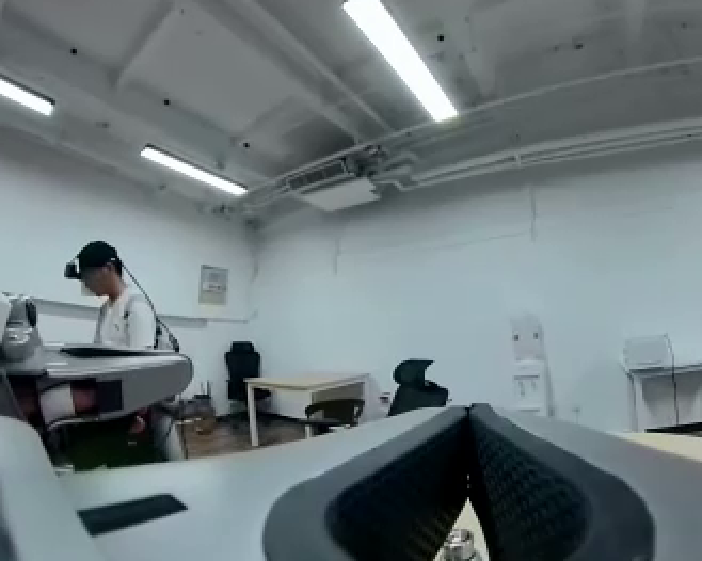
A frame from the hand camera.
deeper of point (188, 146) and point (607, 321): point (188, 146)
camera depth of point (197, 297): 471 cm
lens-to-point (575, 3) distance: 162 cm
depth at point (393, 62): 175 cm
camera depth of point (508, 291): 281 cm
